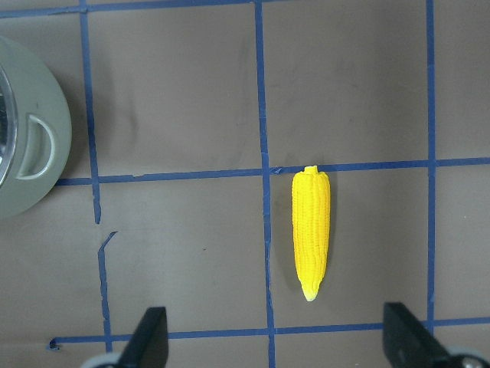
1. Determine whether the lid located at column 8, row 101 is within 20 cm of the end-effector fingertips. Answer yes or no.
no
